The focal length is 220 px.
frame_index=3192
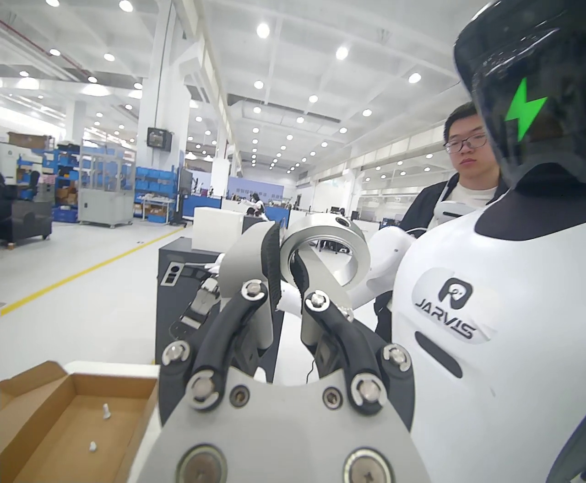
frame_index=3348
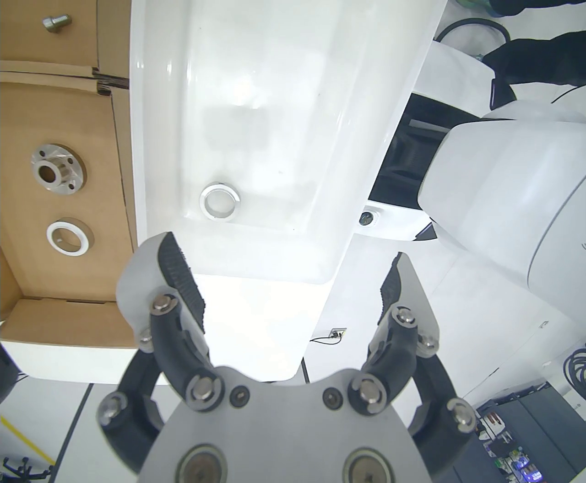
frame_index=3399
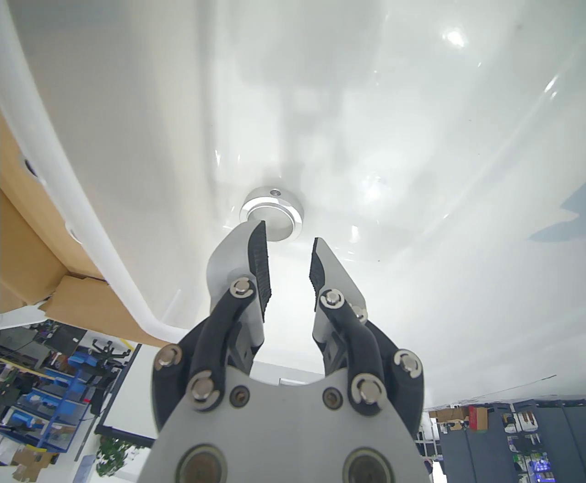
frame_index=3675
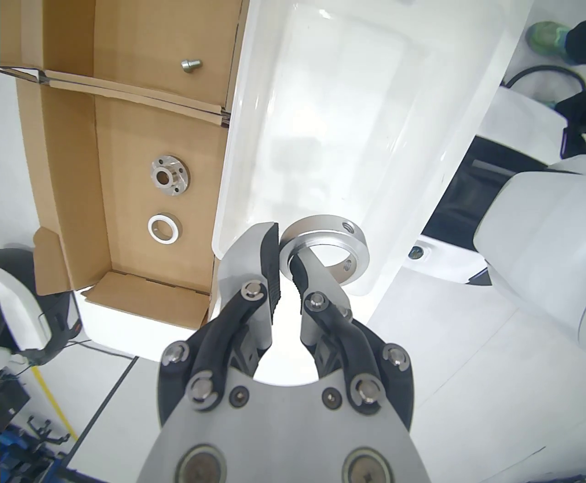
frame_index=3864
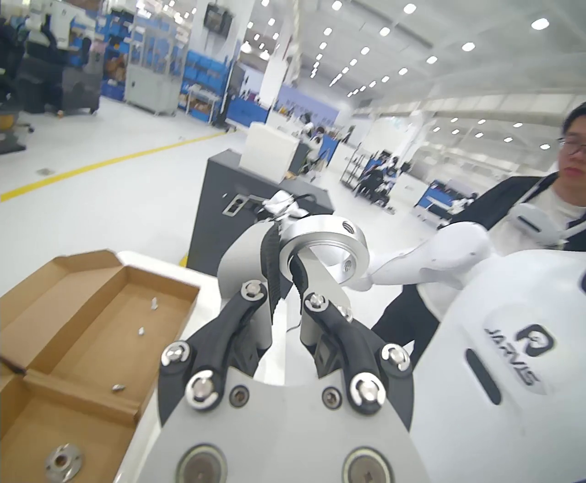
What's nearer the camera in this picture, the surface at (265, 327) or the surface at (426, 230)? surface at (265, 327)
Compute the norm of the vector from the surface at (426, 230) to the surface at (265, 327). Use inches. 250.8
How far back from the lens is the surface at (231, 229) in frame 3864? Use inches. 52.0
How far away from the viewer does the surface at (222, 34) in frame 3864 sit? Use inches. 165.3
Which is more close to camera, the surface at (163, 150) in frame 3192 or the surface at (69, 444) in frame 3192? surface at (69, 444) in frame 3192
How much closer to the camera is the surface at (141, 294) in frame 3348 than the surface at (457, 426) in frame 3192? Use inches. 4.9
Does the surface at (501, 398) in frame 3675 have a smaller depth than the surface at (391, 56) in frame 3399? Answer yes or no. No.
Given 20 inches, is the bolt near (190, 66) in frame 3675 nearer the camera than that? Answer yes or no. Yes.
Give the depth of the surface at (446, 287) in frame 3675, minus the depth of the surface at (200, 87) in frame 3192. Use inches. -180.7
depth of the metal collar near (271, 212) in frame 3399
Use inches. 6.4
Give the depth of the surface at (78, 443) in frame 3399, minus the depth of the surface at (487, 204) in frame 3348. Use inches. 120.5
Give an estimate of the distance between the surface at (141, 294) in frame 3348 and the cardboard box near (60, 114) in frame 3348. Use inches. 10.3
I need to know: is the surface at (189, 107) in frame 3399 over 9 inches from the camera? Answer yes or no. No.
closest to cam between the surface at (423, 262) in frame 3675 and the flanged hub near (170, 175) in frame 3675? flanged hub near (170, 175) in frame 3675
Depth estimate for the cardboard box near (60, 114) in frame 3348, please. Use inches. 7.9
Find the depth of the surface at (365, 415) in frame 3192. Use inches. 2.2
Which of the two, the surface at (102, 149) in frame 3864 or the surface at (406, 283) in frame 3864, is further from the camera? surface at (102, 149) in frame 3864
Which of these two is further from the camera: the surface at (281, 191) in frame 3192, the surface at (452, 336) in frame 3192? surface at (281, 191) in frame 3192
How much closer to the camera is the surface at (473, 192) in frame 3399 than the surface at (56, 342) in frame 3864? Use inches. 10.2
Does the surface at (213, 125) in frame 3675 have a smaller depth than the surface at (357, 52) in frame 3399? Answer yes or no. No.
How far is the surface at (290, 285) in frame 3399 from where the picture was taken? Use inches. 9.8
